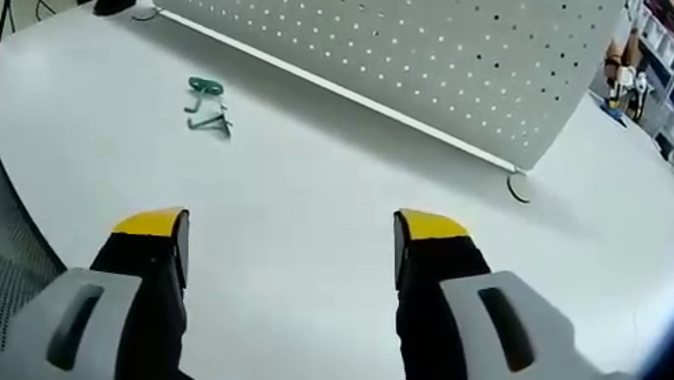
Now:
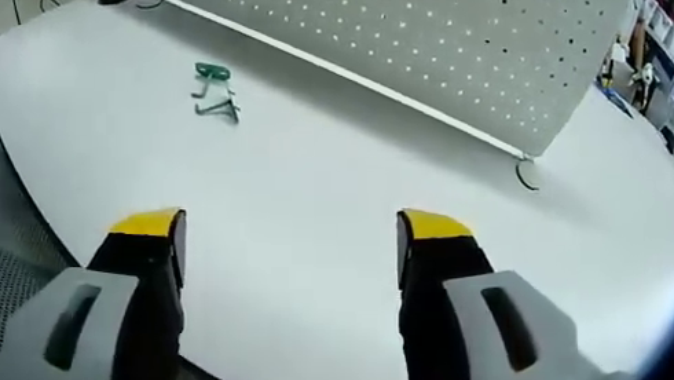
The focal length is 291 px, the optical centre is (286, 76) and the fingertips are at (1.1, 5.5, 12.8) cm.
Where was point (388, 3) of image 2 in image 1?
[380, 20]
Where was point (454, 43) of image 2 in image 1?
[446, 59]
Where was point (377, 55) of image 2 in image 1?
[369, 71]
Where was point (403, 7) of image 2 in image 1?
[395, 23]
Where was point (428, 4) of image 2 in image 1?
[420, 21]
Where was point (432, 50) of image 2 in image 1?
[423, 66]
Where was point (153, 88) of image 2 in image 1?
[146, 101]
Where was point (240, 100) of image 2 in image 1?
[232, 116]
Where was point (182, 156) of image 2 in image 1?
[174, 169]
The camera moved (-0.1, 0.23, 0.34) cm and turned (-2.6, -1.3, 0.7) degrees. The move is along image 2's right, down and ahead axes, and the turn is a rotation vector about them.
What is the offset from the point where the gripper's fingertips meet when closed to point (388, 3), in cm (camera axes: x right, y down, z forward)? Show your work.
Same point in image 1: (380, 20)
Lens distortion: small
With the camera's turn undone = (380, 20) rotated by (2.6, 1.3, -0.7) degrees = (388, 4)
Parallax in y = 4 - 3 = 1 px, too small to triangulate
Estimated depth ≈ 32.1 cm
Right of the camera ≈ 12.1 cm
Down from the camera ≈ -8.6 cm
Offset = (right, down, depth) - fingertips = (12.1, -8.6, 32.1) - (1.1, 5.5, 12.8) = (11.0, -14.1, 19.3) cm
If I closed now, would that point be between the fingertips? no
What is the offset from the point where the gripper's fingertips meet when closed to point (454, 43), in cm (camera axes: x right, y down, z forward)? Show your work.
Same point in image 1: (446, 59)
Lens distortion: too large to triangulate
Estimated depth ≈ 29.8 cm
Right of the camera ≈ 19.7 cm
Down from the camera ≈ -3.9 cm
Offset = (right, down, depth) - fingertips = (19.7, -3.9, 29.8) - (1.1, 5.5, 12.8) = (18.6, -9.4, 17.0) cm
If I closed now, would that point be between the fingertips? no
